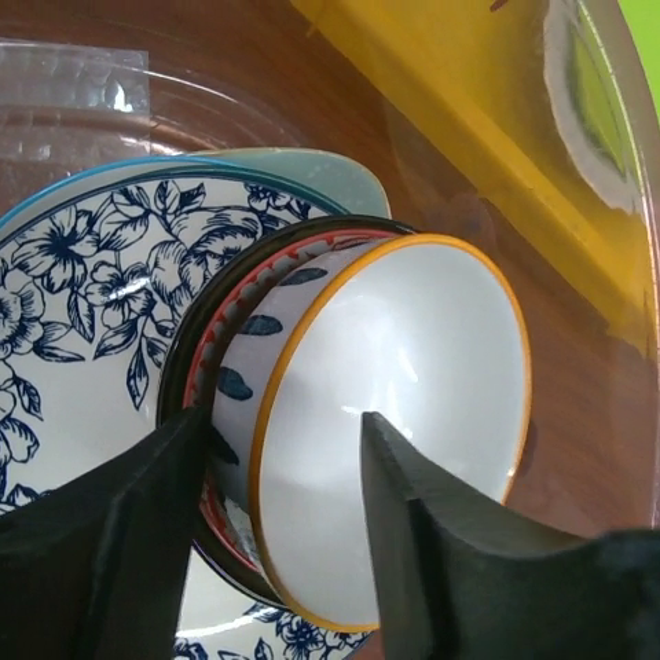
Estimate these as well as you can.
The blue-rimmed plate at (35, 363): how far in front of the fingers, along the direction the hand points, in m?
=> Around 0.04m.
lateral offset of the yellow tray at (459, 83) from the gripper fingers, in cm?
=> Right by 7cm.
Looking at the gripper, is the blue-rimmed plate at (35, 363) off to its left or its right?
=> Left.
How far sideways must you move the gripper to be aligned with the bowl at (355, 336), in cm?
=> Right by 2cm.
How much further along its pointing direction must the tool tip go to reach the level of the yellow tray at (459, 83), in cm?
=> Around 13cm.
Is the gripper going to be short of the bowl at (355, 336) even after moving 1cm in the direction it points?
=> Yes.
